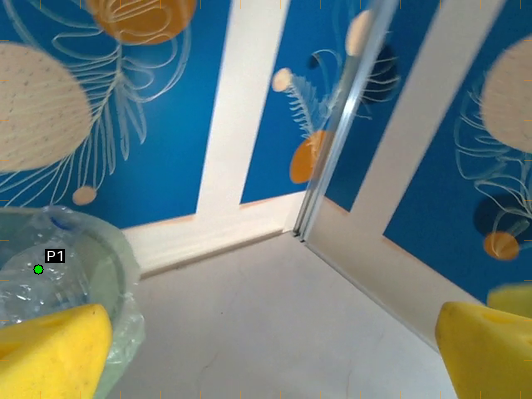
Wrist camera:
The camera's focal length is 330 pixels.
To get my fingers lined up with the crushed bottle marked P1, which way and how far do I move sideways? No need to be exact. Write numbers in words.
Twenty-one centimetres left

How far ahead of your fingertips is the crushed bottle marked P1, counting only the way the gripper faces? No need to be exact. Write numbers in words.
Sixteen centimetres

